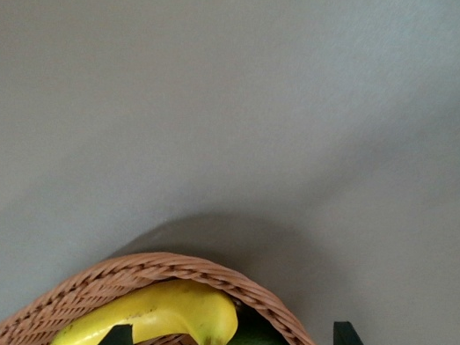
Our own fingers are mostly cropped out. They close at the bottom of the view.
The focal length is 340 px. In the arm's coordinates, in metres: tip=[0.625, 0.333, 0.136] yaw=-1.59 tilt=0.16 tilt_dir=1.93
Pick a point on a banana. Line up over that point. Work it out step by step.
Banana: at (177, 306)
Going straight down, the gripper lands at: (265, 246)
Gap right in the picture ~ -0.055 m
Gap up in the picture ~ -0.025 m
Picture right, in the arm's axes = (cos(yaw), sin(yaw)) = (cos(-1.59), sin(-1.59)) = (-0.019, -1.000)
Picture up, in the arm's axes = (-sin(yaw), cos(yaw)) = (1.000, -0.019)
Move = gap right * picture right + gap up * picture up = -0.055 * (-0.019, -1.000) + (-0.025) * (1.000, -0.019) = (-0.024, 0.055) m
Goal = tip + move = (0.625, 0.333) + (-0.024, 0.055) = (0.601, 0.388) m
Distance to move = sqrt((-0.024)**2 + 0.055**2) = 0.060 m
Lined up before moving (within 0.02 m)? 0.060 >= 0.02, so no
